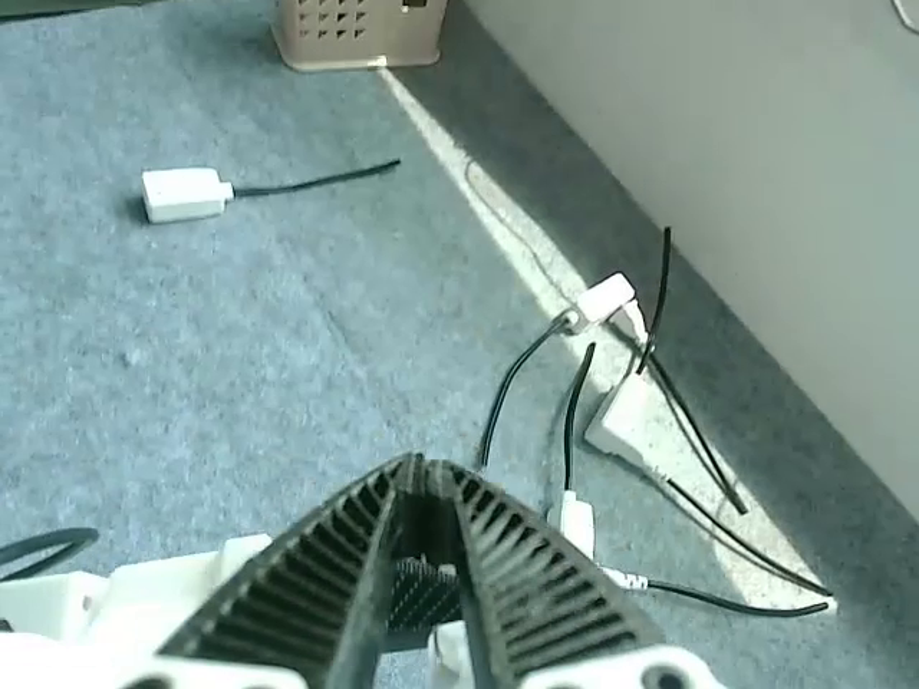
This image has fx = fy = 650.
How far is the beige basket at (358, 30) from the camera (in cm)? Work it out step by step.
Actual span ≈ 13.9 cm
Edge pixels: (273, 35), (438, 35)
Span in the image = 438 − 273 = 165 px
Depth = focal length × actual span / span in the image = 650 × 13.9 / 165 = 54.8 cm
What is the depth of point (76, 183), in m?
0.44
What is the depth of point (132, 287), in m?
0.41
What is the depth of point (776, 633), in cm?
39.3
